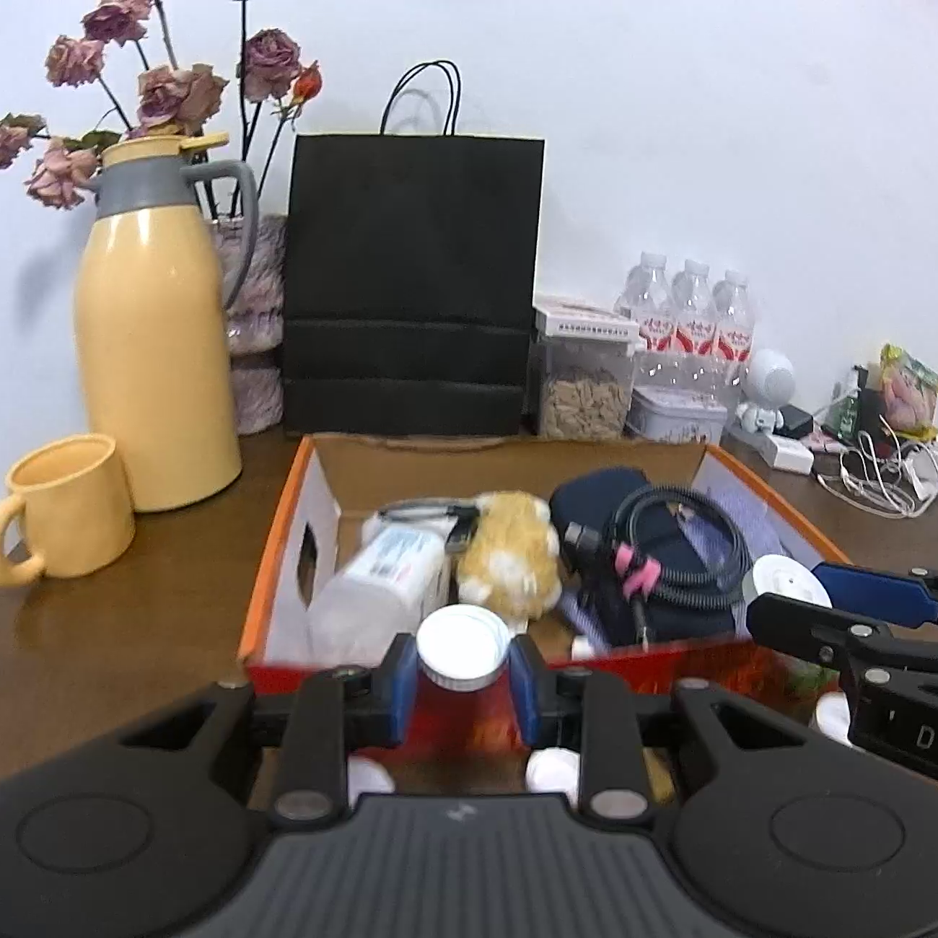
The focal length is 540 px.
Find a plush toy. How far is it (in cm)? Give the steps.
Position in the image: (511, 556)
Edges: (467, 542), (559, 573)
Size in the image = sqrt((559 - 467)^2 + (573 - 542)^2) = 97 px
Physical size ≈ 5.1 cm
Distance = focal length * physical size / size in the image = 540 * 5.1 / 97 = 28.4 cm
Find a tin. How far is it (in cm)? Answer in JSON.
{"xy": [674, 411], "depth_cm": 55.1}
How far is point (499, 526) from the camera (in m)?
0.287
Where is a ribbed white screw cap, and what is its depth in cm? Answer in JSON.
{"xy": [462, 642], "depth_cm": 15.8}
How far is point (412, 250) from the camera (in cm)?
47.8
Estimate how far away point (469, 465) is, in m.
0.399
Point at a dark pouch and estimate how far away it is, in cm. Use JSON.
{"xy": [606, 497], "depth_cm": 32.2}
